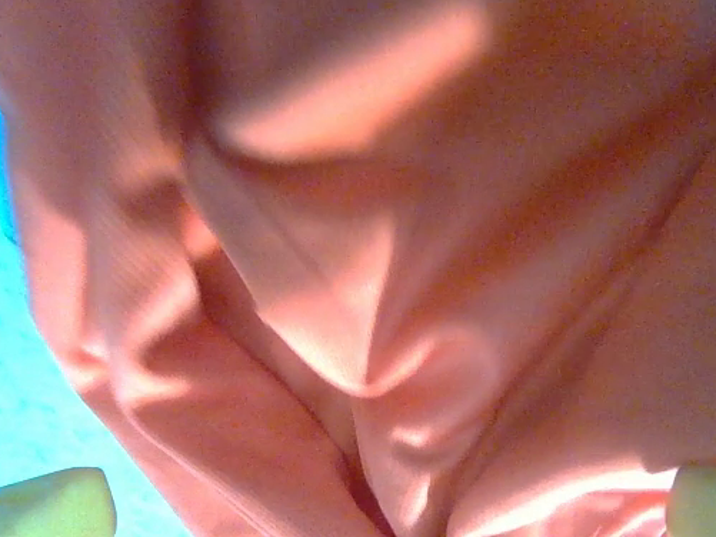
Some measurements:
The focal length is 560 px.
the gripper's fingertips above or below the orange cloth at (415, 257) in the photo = Below.
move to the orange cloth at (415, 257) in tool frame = 0.6 centimeters right, 2.2 centimeters up, 4.9 centimeters forward.
